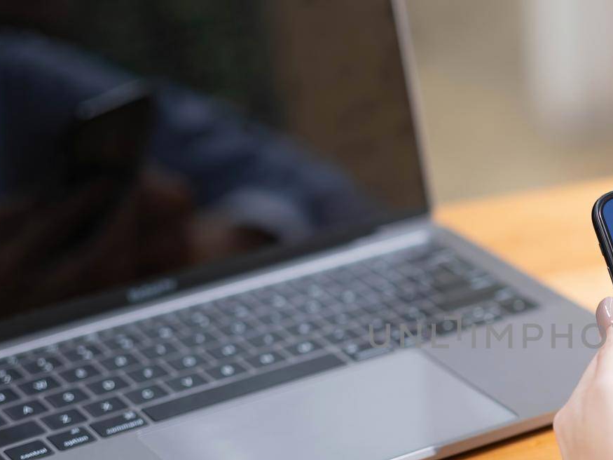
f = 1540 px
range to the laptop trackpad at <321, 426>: 64 centimeters.
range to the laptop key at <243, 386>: 67 centimeters.
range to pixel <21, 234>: 71 centimeters.
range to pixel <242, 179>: 76 centimeters.
